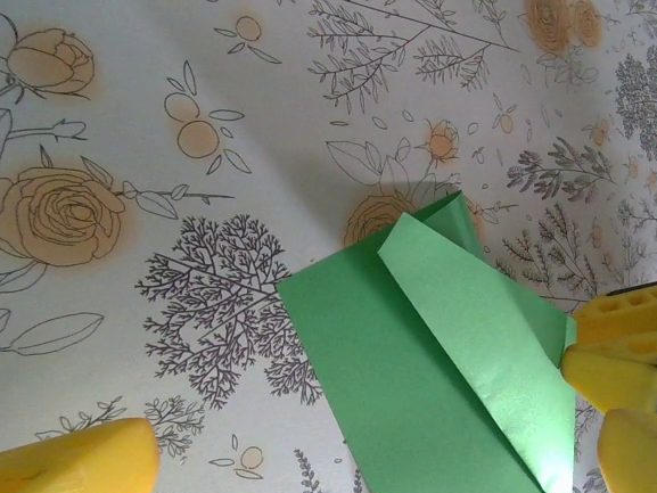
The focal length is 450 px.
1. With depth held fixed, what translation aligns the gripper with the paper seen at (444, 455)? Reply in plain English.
3.0 centimetres to the right and 7.6 centimetres down should do it.
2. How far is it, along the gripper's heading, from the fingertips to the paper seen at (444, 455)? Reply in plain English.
Close to 6.3 centimetres.
